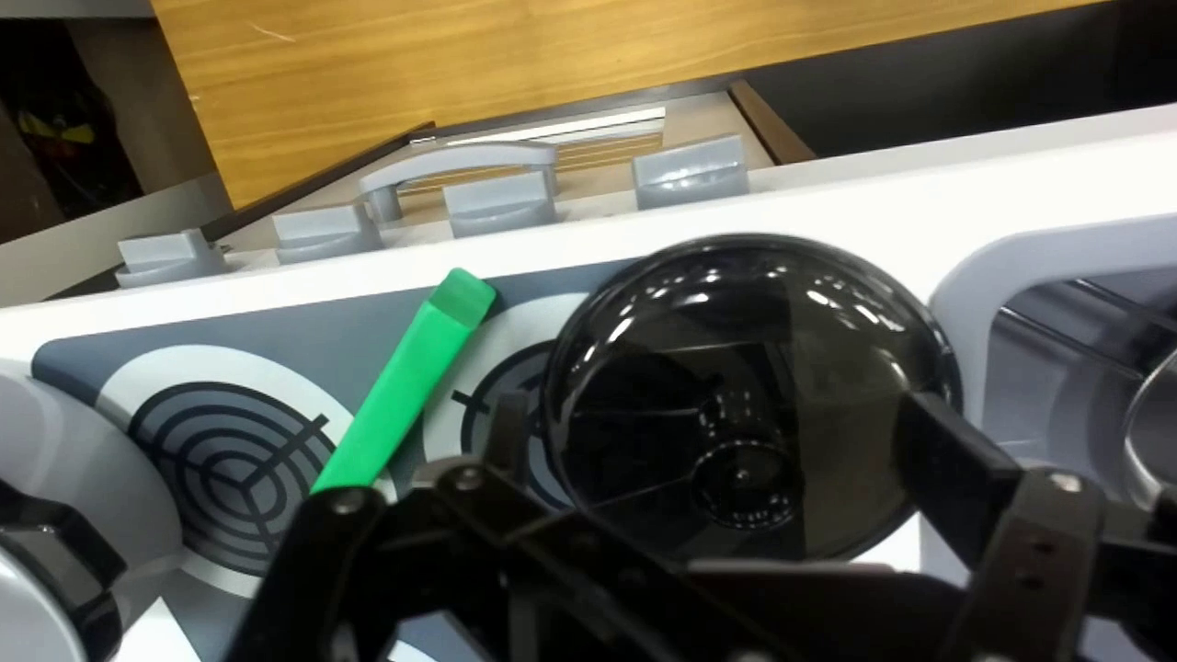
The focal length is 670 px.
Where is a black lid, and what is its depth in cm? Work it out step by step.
Pixel: (741, 355)
Edges: (542, 395), (958, 398)
Span in the image = √((958 − 542)² + (398 − 395)²) = 416 px
True span ≈ 11.7 cm
Distance = focal length × true span ÷ span in the image = 670 × 11.7 ÷ 416 = 18.8 cm
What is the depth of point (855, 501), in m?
0.208
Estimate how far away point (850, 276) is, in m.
0.180
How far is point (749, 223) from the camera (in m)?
0.182
